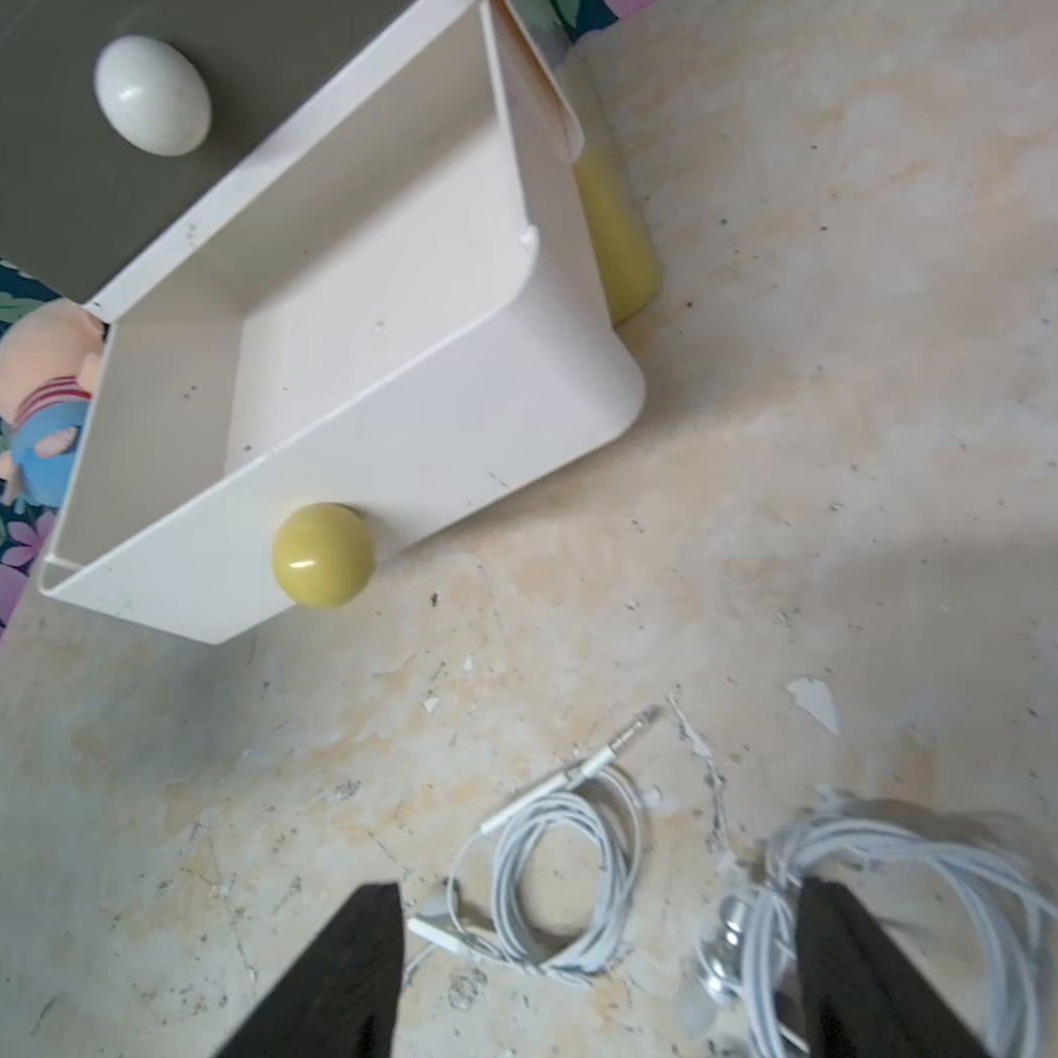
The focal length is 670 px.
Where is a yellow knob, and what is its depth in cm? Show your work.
Location: (323, 544)
Edges: (273, 555), (373, 555)
Apparent size = 373 - 273 = 100 px
Actual size ≈ 2.7 cm
Distance from the camera = focal length * actual size / apparent size = 670 * 2.7 / 100 = 18.1 cm
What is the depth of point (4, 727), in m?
0.49
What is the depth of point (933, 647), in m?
0.20
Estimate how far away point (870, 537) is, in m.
0.22
